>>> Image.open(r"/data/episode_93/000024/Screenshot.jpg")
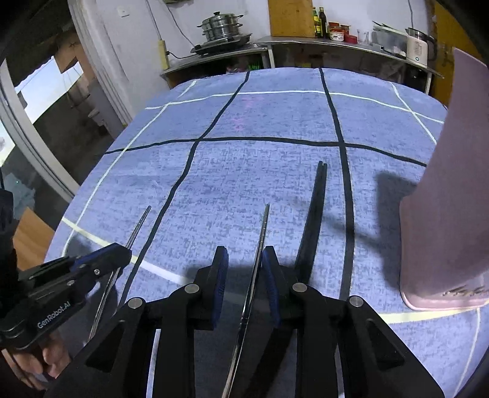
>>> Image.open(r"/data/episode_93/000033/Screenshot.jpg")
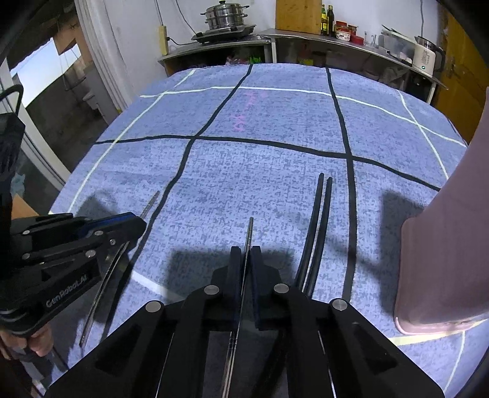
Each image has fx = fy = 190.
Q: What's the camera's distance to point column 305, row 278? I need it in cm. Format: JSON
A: {"answer_cm": 11.2}
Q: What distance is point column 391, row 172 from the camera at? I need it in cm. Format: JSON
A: {"answer_cm": 14.3}
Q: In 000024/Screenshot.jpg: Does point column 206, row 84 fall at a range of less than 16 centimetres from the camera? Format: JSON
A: {"answer": false}
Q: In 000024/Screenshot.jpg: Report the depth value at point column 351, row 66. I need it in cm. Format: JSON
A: {"answer_cm": 88.8}
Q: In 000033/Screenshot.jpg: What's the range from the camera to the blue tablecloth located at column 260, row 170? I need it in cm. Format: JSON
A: {"answer_cm": 16.4}
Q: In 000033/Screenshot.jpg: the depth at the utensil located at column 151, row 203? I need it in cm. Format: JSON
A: {"answer_cm": 16.2}
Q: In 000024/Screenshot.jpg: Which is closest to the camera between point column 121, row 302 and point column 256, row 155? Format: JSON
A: {"answer": "point column 121, row 302"}
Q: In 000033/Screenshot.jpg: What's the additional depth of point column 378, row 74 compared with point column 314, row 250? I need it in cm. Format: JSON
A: {"answer_cm": 68.8}
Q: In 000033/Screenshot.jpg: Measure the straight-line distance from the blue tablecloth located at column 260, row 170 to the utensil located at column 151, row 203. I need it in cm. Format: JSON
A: {"answer_cm": 10.5}
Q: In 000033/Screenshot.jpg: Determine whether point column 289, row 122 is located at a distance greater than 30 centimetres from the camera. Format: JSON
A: {"answer": false}
